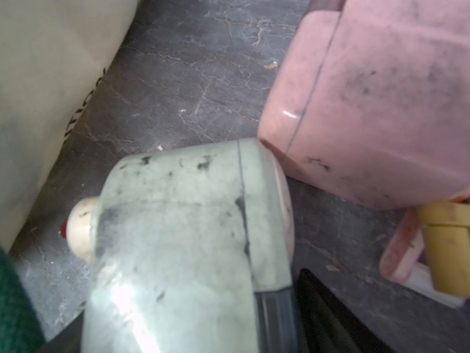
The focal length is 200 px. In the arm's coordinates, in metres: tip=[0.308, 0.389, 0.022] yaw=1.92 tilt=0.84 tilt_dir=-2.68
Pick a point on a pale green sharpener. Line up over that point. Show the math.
Pale green sharpener: pixel (183, 229)
Spot straight below the gripper: (219, 288)
Error right in the image ≈ -0.005 m
Error up in the image ≈ 0.020 m
Image right, in the arm's axes = (cos(yaw), sin(yaw)) = (cos(1.92), sin(1.92)) = (-0.342, 0.940)
Image up, in the arm's axes = (-sin(yaw), cos(yaw)) = (-0.940, -0.342)
Move = error right · image right + error up · image up = -0.005 · (-0.342, 0.940) + 0.020 · (-0.940, -0.342) = (-0.017, -0.012) m
New position = tip + move = (0.308, 0.389) + (-0.017, -0.012) = (0.291, 0.377) m
Distance to move = √((-0.017)² + (-0.012)²) = 0.021 m
Lined up to begin with (within 0.02 m)? 0.021 ≥ 0.02, so no
